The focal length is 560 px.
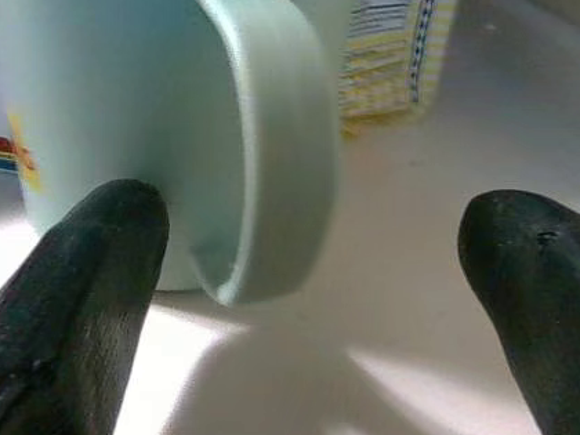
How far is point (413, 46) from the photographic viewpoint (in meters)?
0.172

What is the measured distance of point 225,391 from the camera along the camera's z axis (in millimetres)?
104

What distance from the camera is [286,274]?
0.251ft

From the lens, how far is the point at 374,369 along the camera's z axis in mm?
110

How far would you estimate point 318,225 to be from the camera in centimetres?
7.2

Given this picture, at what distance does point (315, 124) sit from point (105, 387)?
43mm

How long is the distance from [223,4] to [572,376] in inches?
2.53

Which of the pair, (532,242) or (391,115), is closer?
(532,242)

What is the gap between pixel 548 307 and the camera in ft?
0.249

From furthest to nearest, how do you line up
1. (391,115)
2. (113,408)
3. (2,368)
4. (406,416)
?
(391,115)
(406,416)
(113,408)
(2,368)

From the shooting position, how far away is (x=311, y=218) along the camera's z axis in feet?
0.233

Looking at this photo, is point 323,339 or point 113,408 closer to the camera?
point 113,408

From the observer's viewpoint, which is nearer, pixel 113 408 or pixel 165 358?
pixel 113 408

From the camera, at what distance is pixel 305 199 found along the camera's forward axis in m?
0.069

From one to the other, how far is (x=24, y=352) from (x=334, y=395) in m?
0.063

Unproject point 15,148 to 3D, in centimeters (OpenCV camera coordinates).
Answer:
(-5.7, -1.4, 11.5)

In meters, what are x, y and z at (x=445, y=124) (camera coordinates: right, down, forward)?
(0.055, -0.033, 0.197)

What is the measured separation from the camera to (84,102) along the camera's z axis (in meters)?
0.089

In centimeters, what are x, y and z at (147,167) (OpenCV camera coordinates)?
(-2.5, -0.9, 9.7)

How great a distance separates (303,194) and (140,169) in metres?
0.040

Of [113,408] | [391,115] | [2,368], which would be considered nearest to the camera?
[2,368]

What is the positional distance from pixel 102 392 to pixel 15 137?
0.063m
